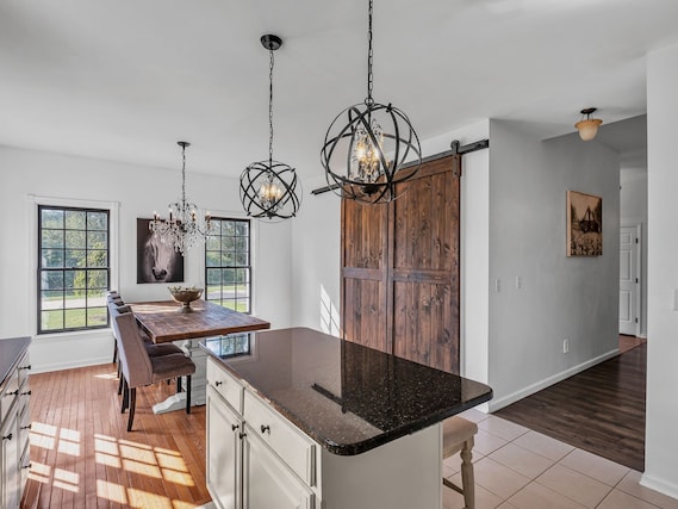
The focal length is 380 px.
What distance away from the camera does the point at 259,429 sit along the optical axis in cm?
147

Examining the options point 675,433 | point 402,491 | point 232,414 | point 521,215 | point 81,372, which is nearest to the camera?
point 402,491

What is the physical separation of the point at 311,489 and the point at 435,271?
285 centimetres

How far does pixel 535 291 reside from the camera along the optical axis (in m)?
3.82

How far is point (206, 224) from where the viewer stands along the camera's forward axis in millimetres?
4589

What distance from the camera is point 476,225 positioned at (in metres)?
3.46

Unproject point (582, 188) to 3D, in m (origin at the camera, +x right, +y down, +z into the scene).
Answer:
(2.78, -0.75, 4.39)

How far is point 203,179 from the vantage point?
565 centimetres

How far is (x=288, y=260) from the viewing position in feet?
21.0

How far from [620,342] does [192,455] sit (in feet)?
20.4

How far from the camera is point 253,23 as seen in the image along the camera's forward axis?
6.59 ft

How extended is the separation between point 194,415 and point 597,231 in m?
4.85

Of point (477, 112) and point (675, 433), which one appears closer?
point (675, 433)

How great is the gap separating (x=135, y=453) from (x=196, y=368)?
906 millimetres

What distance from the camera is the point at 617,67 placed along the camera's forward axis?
2460 millimetres

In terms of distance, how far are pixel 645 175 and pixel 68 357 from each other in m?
8.74

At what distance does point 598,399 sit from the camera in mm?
3591

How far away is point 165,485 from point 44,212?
12.8 feet

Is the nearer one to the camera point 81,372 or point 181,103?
point 181,103

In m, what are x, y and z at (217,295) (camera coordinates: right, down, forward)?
(-1.86, 0.62, 5.82)

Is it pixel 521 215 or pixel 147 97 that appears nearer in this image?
pixel 147 97

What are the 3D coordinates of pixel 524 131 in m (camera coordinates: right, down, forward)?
(1.78, -1.18, 3.67)

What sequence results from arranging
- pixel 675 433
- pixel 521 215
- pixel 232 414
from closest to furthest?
pixel 232 414
pixel 675 433
pixel 521 215
